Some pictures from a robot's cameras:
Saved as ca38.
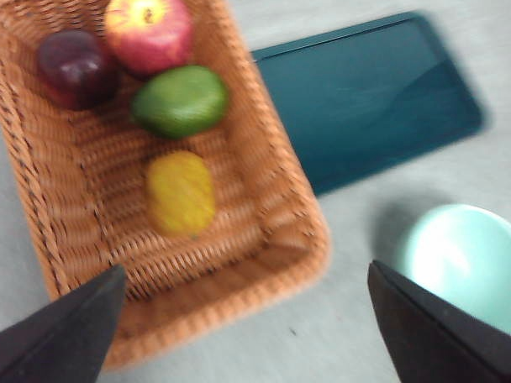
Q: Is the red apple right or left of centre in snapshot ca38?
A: Left
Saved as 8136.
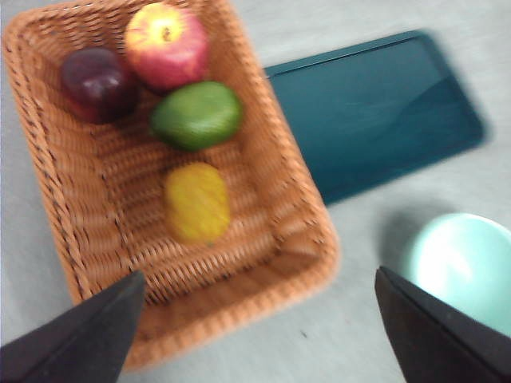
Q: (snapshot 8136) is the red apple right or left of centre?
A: Left
